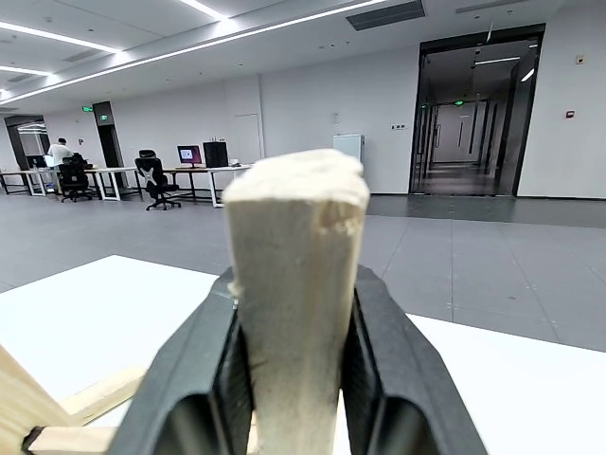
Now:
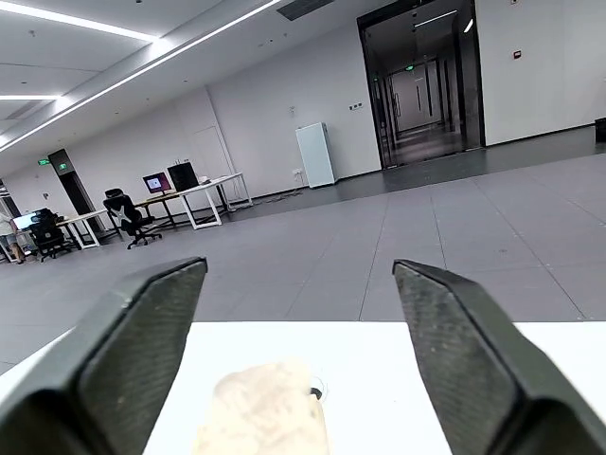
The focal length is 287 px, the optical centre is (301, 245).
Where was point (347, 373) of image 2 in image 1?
hidden
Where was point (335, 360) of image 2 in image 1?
hidden
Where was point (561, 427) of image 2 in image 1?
on the gripper
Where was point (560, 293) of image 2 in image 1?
hidden
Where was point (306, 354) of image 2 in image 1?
hidden
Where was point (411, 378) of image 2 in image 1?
hidden
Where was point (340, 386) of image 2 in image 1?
hidden
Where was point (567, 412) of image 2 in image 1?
on the gripper
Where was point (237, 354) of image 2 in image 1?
hidden
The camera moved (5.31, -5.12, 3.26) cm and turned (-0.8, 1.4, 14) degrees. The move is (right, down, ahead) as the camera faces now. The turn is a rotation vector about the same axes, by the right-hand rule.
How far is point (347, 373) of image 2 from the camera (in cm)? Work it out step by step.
In image 1: hidden, so can't triangulate
Estimated depth ≈ 36.0 cm
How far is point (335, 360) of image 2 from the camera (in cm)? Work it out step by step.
In image 1: hidden, so can't triangulate
Estimated depth ≈ 38.4 cm
